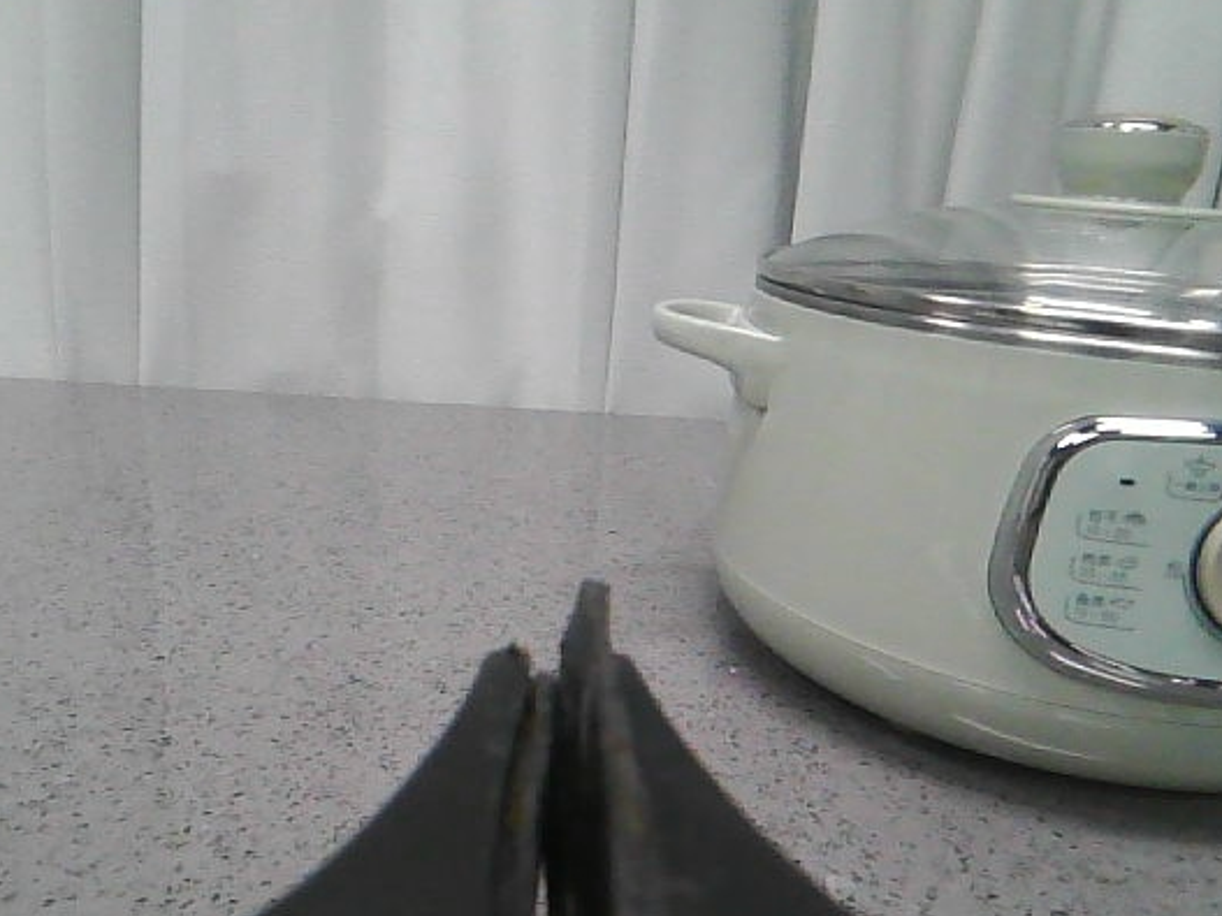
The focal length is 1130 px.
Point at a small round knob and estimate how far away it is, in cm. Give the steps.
Location: (1111, 156)
Opposite edges: (1127, 198), (1133, 117)
Apparent size = sqrt((1133 - 1127)**2 + (198 - 117)**2) = 81 px
True size ~ 2.5 cm
Depth = focal length * true size / apparent size = 1130 * 2.5 / 81 = 34.9 cm
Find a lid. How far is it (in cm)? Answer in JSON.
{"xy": [1102, 295], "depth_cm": 30.8}
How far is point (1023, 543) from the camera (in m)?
0.30
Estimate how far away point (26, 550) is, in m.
0.48
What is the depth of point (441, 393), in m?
0.79
